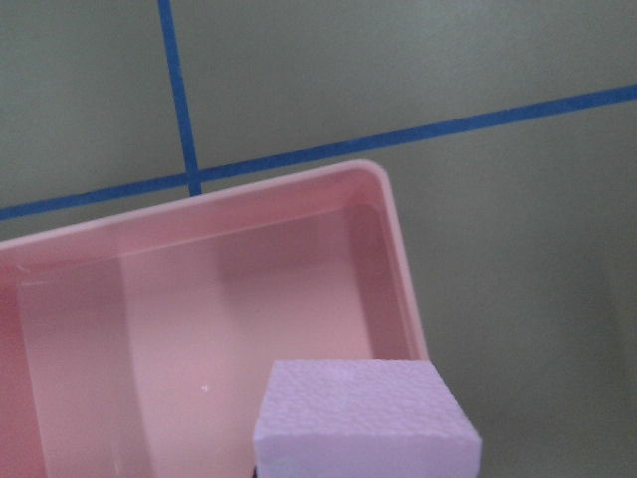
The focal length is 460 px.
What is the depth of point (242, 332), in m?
0.344
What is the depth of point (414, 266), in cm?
32.7
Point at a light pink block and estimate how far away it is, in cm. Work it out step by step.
Pixel: (339, 418)
Opposite edges: (259, 419), (466, 419)
Apparent size = 466 - 259 = 207 px
True size ≈ 4.7 cm
Distance from the camera = focal length · true size / apparent size = 460 · 4.7 / 207 = 10.4 cm
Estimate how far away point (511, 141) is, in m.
0.318
